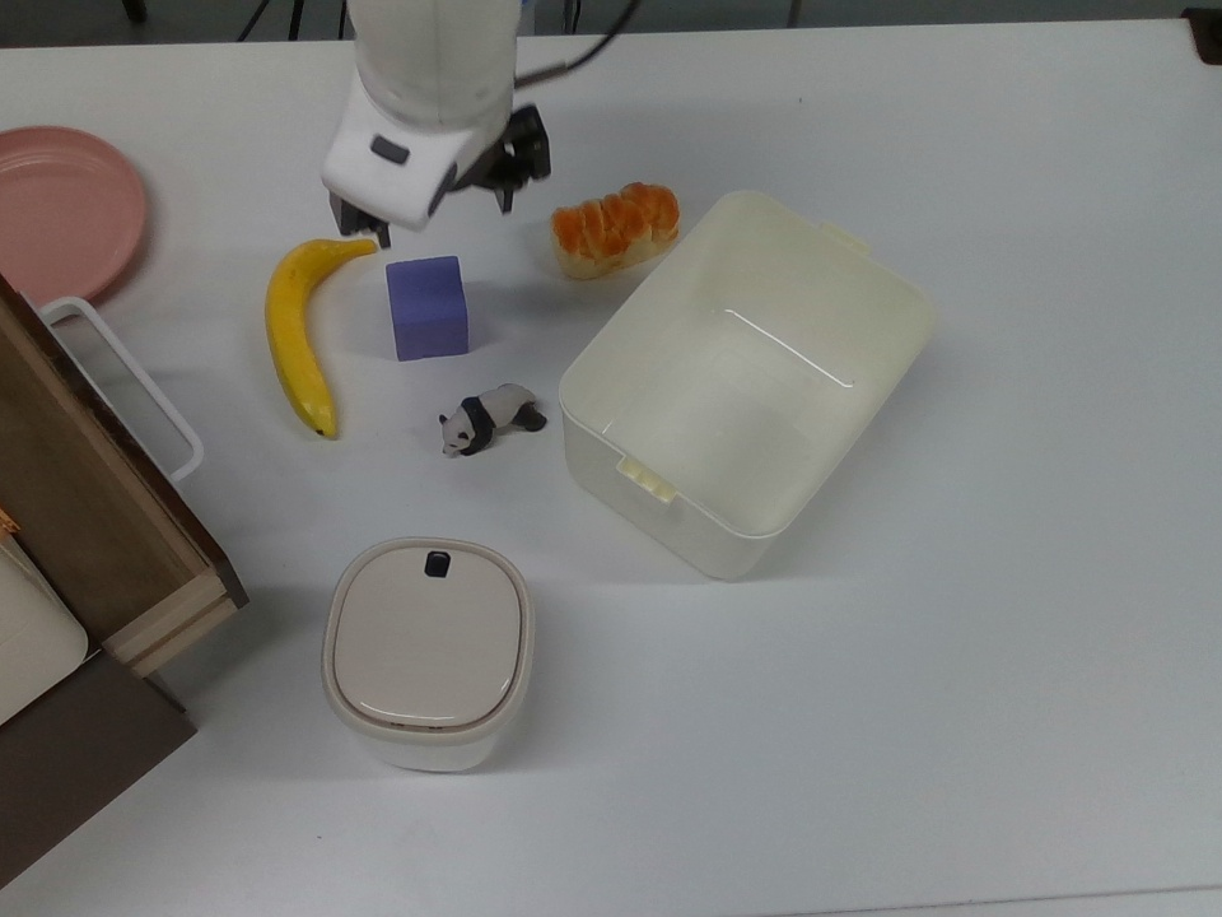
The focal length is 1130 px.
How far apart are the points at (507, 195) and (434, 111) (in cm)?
21.1
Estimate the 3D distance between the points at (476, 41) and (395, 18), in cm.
4.2
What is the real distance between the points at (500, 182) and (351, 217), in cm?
10.3
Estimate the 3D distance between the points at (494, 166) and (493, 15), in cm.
23.7
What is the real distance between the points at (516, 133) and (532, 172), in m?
0.048
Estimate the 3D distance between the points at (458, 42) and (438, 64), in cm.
1.8
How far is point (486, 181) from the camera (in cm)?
76.3
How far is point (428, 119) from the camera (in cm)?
61.1
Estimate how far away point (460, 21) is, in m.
0.527
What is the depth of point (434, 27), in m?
0.528
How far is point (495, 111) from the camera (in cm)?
63.0
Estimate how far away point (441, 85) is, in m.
0.582
